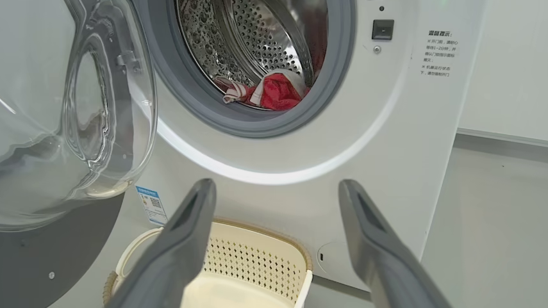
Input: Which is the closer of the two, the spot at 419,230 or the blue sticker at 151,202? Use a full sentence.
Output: Between the spot at 419,230 and the blue sticker at 151,202, the lens is nearest to the spot at 419,230.
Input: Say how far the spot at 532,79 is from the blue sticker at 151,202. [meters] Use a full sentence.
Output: The blue sticker at 151,202 lies at a distance from the spot at 532,79 of about 0.921 m.
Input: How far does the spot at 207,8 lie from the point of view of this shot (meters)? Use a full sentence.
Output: From where the picture was taken, the spot at 207,8 is about 0.687 m away.
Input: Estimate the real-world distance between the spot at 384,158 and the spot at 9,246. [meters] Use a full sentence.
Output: The straight-line distance between the spot at 384,158 and the spot at 9,246 is 0.380 m.
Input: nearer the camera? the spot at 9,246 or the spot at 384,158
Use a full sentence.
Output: Checking the spot at 9,246 against the spot at 384,158, the one with less depth is the spot at 9,246.
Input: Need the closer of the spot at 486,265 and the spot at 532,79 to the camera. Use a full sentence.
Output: The nearer to the camera, of the spot at 486,265 and the spot at 532,79, is the spot at 486,265.
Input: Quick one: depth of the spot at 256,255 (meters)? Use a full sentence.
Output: The spot at 256,255 appears at a camera distance of 0.538 m.
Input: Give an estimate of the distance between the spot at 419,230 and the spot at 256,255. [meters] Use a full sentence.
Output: The straight-line distance between the spot at 419,230 and the spot at 256,255 is 0.260 m.
